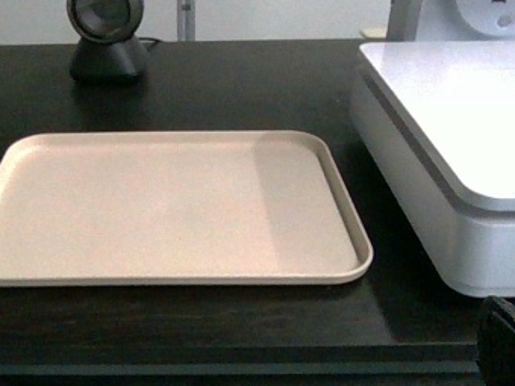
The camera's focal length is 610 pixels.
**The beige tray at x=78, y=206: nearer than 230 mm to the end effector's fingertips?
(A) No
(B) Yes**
A

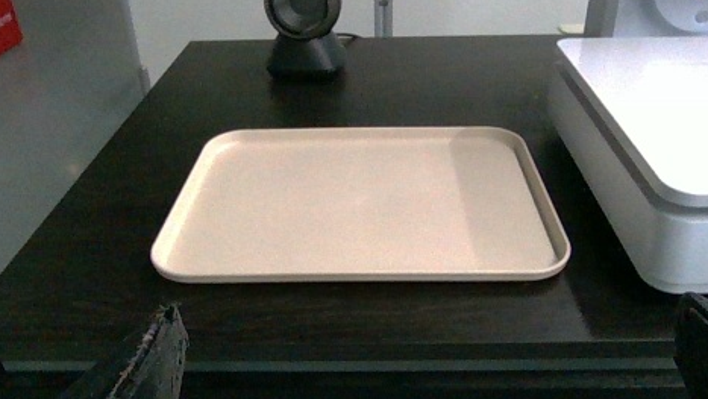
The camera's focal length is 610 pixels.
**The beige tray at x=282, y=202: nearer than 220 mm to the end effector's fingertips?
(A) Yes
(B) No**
B

